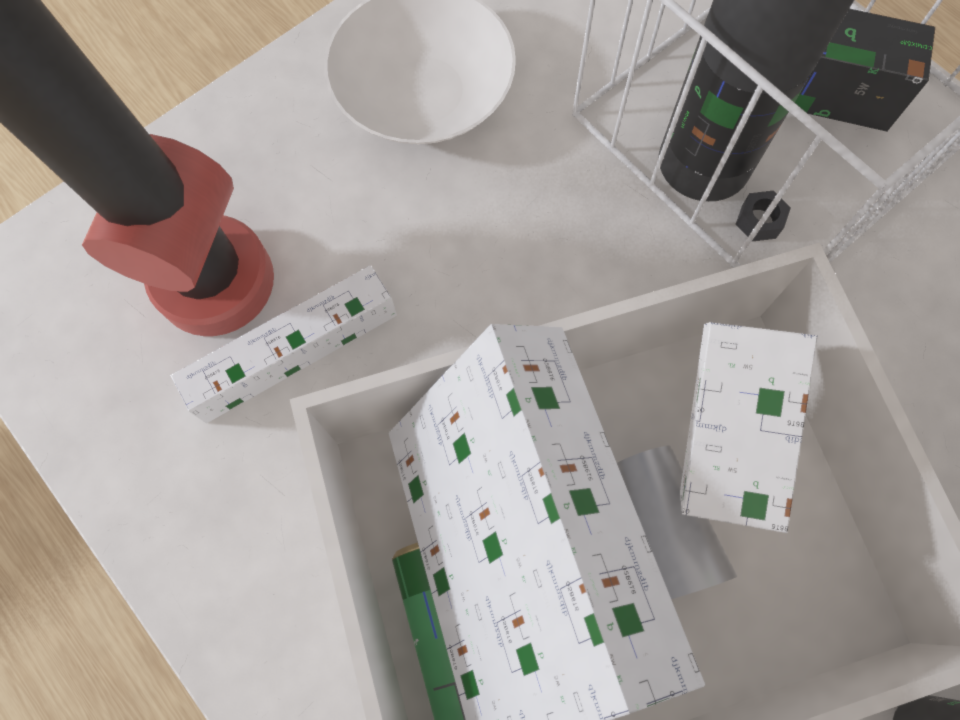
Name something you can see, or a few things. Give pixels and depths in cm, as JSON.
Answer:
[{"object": "box", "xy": [747, 425], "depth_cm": 48.7}]

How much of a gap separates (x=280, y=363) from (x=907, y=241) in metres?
0.566

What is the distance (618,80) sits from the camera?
0.752 metres

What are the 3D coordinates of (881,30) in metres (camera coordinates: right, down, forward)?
(0.355, -0.291, 0.683)

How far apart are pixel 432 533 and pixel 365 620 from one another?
7.3 cm

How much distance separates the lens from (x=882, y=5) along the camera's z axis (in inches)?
72.30

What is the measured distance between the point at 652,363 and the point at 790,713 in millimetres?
285

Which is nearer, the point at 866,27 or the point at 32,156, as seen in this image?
the point at 866,27

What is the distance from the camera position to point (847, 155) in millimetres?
498

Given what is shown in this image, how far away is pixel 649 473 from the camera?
575mm

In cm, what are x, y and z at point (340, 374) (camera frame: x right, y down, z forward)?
(-12.1, 1.3, 66.7)

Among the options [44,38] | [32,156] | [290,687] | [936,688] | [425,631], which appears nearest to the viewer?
[44,38]

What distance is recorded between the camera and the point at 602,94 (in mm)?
749

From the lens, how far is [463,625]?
1.679ft

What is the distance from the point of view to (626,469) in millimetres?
585

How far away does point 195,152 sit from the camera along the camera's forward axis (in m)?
0.559

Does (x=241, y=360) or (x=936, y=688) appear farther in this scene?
(x=241, y=360)

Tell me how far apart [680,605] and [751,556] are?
7.0 cm
